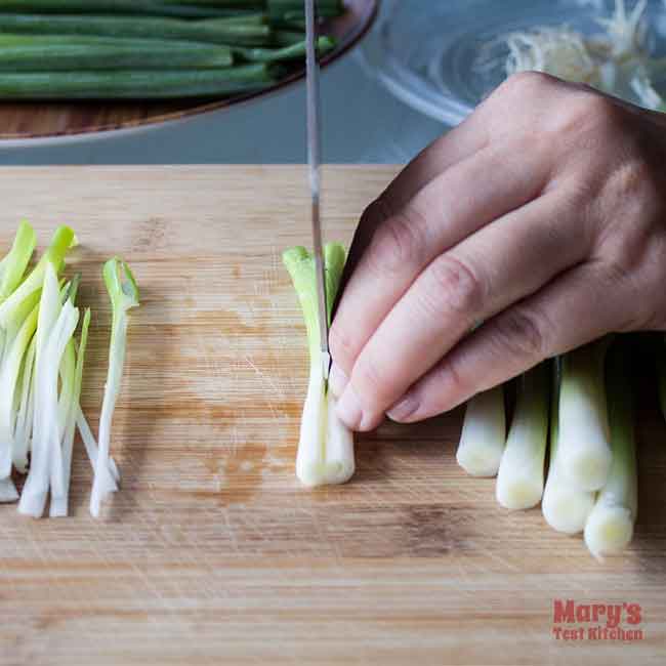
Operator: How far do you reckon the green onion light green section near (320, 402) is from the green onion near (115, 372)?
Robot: ~5.4 centimeters
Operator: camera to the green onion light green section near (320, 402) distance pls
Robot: ~37.1 centimeters
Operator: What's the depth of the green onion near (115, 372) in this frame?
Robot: ~38.3 centimeters
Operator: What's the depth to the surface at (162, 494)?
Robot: ~35.7 centimeters
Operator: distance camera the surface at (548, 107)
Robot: ~35.9 centimeters
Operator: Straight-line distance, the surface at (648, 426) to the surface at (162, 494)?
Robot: ~12.1 centimeters
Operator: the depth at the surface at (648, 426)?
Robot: ~37.7 centimeters
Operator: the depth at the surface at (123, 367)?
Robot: ~39.4 centimeters
